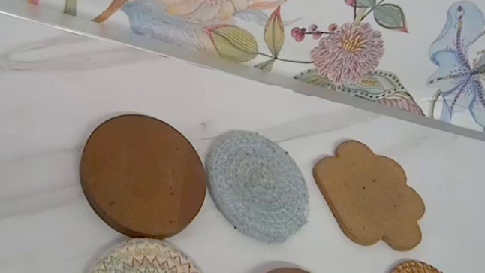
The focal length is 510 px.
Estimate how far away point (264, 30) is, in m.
0.571
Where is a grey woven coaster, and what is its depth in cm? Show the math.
Location: (254, 175)
Edges: (214, 142), (299, 228)
Apparent size = √((299 - 214)² + (228 - 142)²) = 121 px
True size ≈ 10.4 cm
Depth = focal length × true size / apparent size = 510 × 10.4 / 121 = 43.8 cm
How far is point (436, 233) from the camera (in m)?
0.517
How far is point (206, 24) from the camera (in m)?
0.562
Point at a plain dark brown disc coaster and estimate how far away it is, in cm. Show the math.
Location: (144, 179)
Edges: (94, 129), (188, 223)
Apparent size = √((188 - 94)² + (223 - 129)²) = 133 px
True size ≈ 10.6 cm
Depth = focal length × true size / apparent size = 510 × 10.6 / 133 = 40.6 cm
